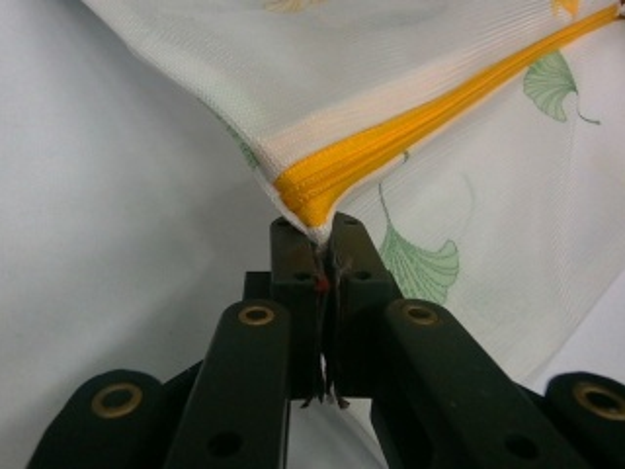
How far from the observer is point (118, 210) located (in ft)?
0.428

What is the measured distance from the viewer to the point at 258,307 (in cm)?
7.4

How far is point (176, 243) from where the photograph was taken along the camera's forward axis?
0.133 meters

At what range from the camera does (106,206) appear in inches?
5.11

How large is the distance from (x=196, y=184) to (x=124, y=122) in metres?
0.035

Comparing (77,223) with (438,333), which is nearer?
(438,333)

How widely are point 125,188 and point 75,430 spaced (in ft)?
0.322

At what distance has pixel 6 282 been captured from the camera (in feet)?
0.366

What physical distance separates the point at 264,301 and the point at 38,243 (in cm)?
8.5

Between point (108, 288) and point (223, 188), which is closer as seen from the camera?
point (108, 288)

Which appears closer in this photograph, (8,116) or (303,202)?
(303,202)

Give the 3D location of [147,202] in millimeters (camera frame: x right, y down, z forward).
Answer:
(-54, -11, 135)

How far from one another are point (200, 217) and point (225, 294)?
2.7cm

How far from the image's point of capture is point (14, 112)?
0.132 metres

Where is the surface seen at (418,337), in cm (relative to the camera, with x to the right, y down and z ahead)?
(1.7, 1.6, 6.9)

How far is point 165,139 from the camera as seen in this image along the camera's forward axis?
0.481 feet

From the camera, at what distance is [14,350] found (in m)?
0.106

